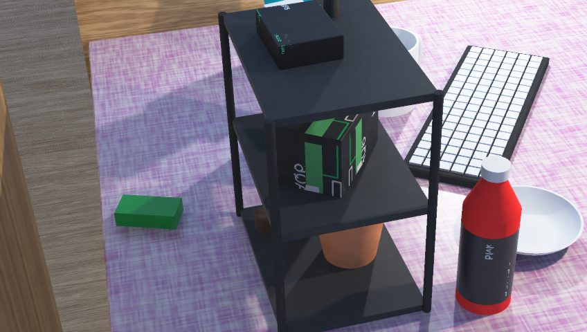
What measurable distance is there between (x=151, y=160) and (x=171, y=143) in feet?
0.152

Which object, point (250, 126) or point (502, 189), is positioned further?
point (250, 126)

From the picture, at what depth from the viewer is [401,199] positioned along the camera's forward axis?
39.55 inches

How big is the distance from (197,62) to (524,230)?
631mm

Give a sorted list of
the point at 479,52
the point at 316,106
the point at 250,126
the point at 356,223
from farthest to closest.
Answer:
1. the point at 479,52
2. the point at 250,126
3. the point at 356,223
4. the point at 316,106

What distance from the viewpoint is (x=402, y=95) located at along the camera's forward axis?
0.912m

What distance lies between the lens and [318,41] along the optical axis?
953 mm

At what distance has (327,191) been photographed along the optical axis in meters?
1.012

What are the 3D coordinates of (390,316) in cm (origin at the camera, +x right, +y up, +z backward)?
(10.8, -16.7, -106.9)

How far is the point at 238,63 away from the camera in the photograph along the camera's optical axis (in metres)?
1.553

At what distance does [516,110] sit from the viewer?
1376 mm

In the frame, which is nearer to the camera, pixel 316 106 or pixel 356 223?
pixel 316 106

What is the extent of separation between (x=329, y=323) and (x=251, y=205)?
24.7cm

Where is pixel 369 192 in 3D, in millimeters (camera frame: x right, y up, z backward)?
(80, -28, -1016)

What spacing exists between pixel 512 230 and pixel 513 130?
36.3cm

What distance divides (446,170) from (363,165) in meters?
0.243

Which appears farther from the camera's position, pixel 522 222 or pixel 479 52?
pixel 479 52

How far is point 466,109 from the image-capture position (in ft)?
4.535

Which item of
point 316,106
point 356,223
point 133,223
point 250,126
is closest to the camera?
point 316,106

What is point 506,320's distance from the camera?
1.059 meters

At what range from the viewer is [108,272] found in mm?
1149

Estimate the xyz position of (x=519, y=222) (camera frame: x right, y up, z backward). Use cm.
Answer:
(23.7, -5.9, -101.1)

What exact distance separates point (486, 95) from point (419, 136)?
0.152m
